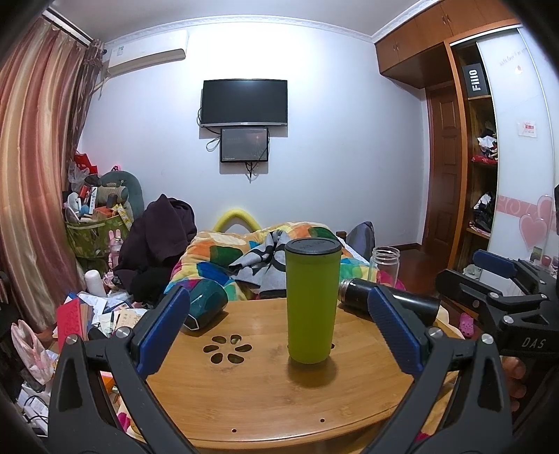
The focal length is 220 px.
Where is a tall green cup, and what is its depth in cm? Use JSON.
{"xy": [312, 302], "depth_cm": 22.6}
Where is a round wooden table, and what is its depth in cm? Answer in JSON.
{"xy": [266, 402], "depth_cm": 19.5}
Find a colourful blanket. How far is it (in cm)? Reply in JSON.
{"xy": [224, 255], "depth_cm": 90.0}
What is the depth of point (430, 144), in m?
1.987
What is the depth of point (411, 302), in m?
0.305
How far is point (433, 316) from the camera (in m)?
0.267
